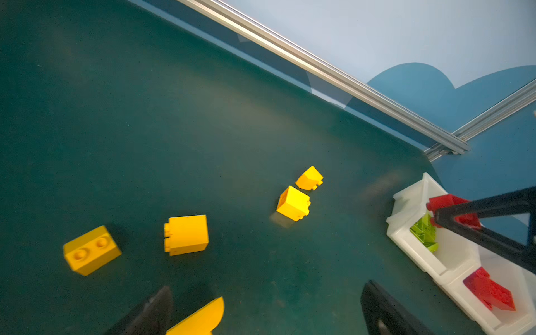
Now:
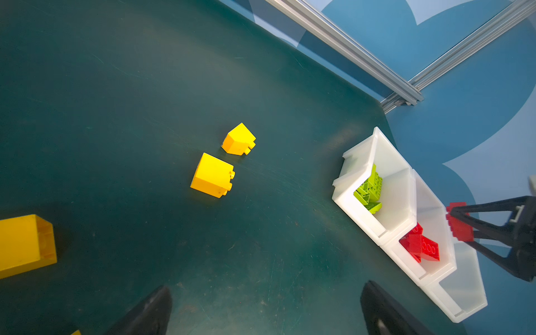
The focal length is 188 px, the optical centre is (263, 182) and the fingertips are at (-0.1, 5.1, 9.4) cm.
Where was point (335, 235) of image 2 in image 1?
[393, 269]
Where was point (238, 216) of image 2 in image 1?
[310, 237]
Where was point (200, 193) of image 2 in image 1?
[283, 215]
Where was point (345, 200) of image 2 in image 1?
[400, 236]
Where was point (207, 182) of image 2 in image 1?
[293, 207]
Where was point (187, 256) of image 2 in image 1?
[276, 262]
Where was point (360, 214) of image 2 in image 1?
[418, 250]
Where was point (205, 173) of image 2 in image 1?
[291, 200]
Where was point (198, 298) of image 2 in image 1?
[286, 297]
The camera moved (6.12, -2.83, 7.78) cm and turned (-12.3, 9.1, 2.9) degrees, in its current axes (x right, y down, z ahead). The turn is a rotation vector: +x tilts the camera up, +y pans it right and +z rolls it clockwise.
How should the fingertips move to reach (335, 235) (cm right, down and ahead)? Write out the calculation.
In image 1: (393, 269)
Lens distortion: small, but non-square pixels can throw off triangulation
Depth ≈ 32.3 cm
Right of the camera ≈ 12.4 cm
Down from the camera ≈ 8.5 cm
Offset = (right, down, depth) - fingertips = (12.4, 8.5, 32.3) - (-0.1, 5.1, 9.4) = (12.5, 3.4, 22.9) cm
Would closing now pinch that exact spot? no
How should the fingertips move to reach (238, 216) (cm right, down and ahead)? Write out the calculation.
In image 1: (310, 237)
Lens distortion: small
Without the rotation = (310, 237) rotated by (12.3, -9.1, -2.9) degrees = (280, 193)
Parallax in x = 280 - 238 = 42 px
Pixels from centre = 280 - 263 = 17 px
Depth = (focal length × move right - pixels from centre × move ahead) / parallax = (188 × 6.12 - 17 × 7.78) / 42 = (1150.56 - 132.26) / 42 = 1018.3 / 42 = 24.2 cm
Right of the camera ≈ -3.3 cm
Down from the camera ≈ 4.1 cm
Offset = (right, down, depth) - fingertips = (-3.3, 4.1, 24.2) - (-0.1, 5.1, 9.4) = (-3.2, -1.0, 14.8) cm
Would closing now pinch that exact spot? no
